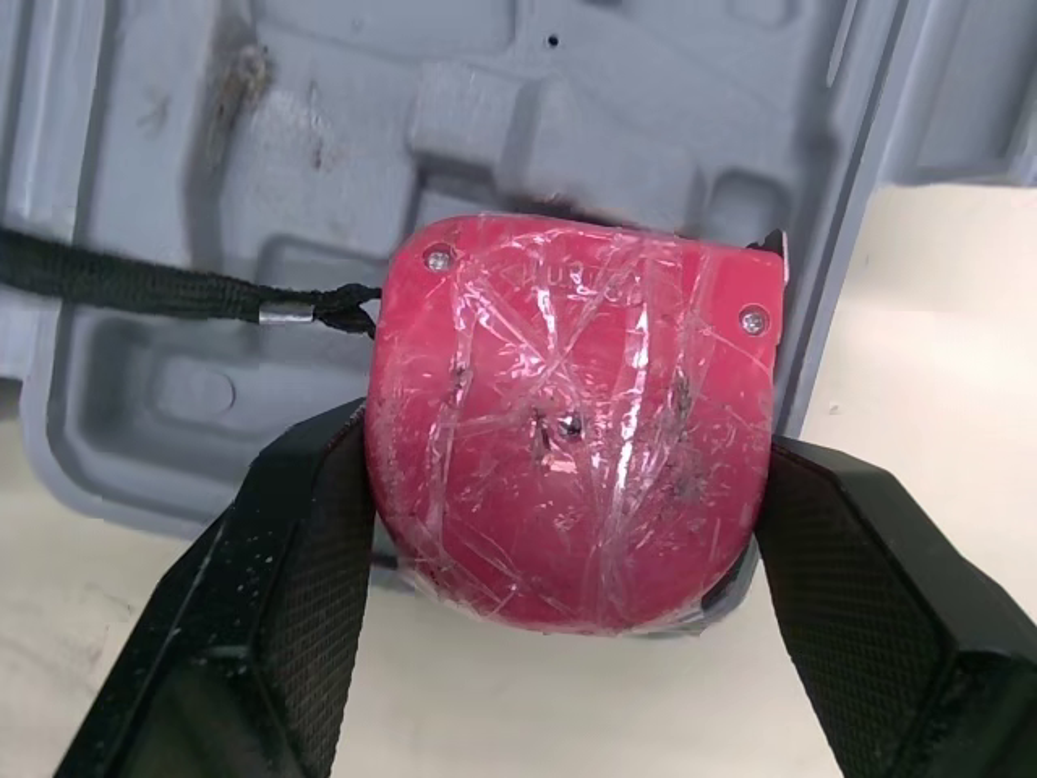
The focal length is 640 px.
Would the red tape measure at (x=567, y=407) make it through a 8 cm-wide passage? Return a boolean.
True
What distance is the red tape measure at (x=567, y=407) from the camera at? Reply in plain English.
Somewhere near 8 cm.
